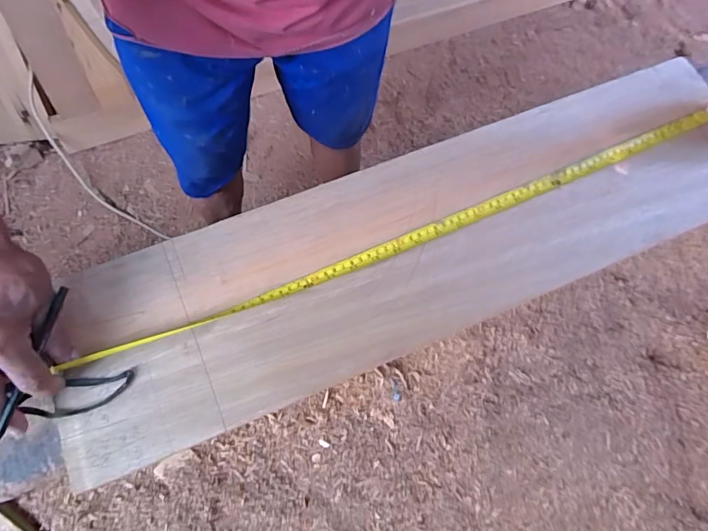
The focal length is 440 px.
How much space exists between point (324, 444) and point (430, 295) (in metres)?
0.25

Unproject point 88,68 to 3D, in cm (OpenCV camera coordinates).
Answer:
(-63.6, -47.1, 99.4)

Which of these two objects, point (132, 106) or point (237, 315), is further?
point (132, 106)

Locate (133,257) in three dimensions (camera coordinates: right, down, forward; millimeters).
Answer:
(-230, -9, 434)

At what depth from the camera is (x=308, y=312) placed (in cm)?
44.0

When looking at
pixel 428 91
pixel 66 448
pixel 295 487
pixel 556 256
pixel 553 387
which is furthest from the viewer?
pixel 428 91

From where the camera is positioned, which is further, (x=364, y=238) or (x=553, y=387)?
(x=553, y=387)

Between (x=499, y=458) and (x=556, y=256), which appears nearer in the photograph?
(x=556, y=256)

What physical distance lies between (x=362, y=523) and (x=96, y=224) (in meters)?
1.00

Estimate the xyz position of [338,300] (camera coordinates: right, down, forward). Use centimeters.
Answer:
(-1.8, 3.6, 44.9)

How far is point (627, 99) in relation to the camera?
57.8 cm

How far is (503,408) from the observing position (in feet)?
2.00

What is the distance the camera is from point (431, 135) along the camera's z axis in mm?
1366

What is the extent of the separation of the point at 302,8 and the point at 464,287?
1.163 feet

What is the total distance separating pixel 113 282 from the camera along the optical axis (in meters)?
0.42

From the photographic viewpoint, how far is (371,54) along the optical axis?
666mm

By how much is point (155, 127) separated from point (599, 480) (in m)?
0.76

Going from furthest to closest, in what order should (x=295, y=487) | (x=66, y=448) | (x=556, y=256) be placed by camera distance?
(x=295, y=487), (x=556, y=256), (x=66, y=448)

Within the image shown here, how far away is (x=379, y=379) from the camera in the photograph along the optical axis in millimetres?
572

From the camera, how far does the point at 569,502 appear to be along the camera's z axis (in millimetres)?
561

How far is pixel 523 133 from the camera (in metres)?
0.55

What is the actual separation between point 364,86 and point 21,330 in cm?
58.9

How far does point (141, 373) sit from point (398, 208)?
31.4 centimetres
